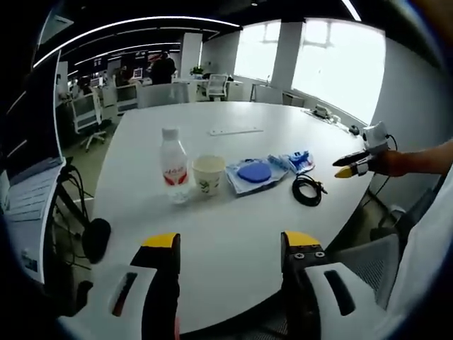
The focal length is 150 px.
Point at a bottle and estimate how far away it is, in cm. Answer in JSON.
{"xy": [173, 157], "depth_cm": 25.0}
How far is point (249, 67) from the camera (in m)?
3.510
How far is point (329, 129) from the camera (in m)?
1.085
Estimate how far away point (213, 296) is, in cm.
17.5
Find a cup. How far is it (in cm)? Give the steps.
Pixel: (208, 166)
Edges: (208, 155), (208, 195)
Span in pixels = 195 - 155 = 40 px
Actual span ≈ 9.2 cm
Depth = focal length × actual span / span in pixels = 150 × 9.2 / 40 = 34.5 cm
